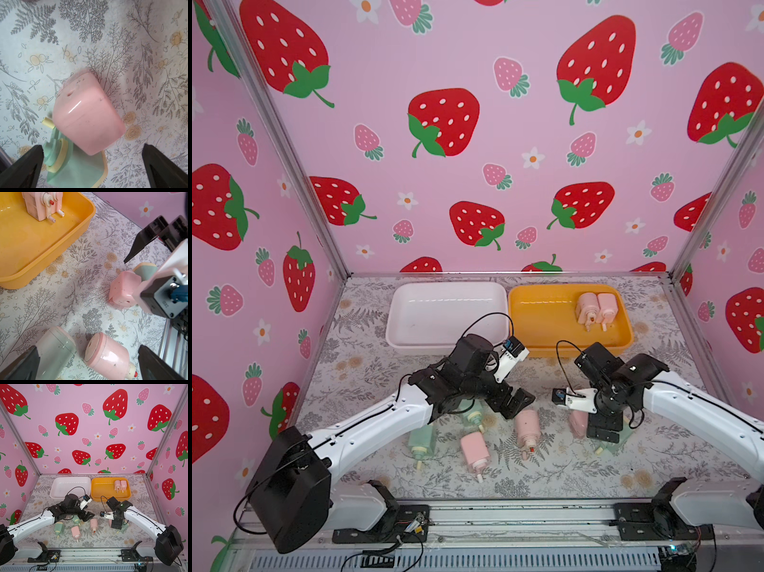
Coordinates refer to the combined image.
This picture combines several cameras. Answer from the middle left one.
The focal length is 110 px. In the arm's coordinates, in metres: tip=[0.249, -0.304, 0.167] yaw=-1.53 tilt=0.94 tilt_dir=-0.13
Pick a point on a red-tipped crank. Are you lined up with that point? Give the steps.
Red-tipped crank: pixel (106, 354)
Spot straight below the gripper: (75, 345)
Offset right in the image ≈ 0.038 m
Offset up in the image ≈ -0.011 m
Image right, in the arm's axes = (cos(yaw), sin(yaw)) = (cos(-1.53), sin(-1.53)) = (0.041, -0.999)
Image up, in the arm's axes = (-sin(yaw), cos(yaw)) = (0.999, 0.041)
Move = offset right × image right + offset up × image up = 0.038 × (0.041, -0.999) + (-0.011) × (0.999, 0.041) = (-0.009, -0.038) m
Goal = tip + move = (0.249, -0.304) + (-0.009, -0.038) = (0.240, -0.342) m
Length of the move = √((-0.009)² + (-0.038)²) = 0.039 m
Lined up (within 0.02 m)? 0.039 ≥ 0.02, so no
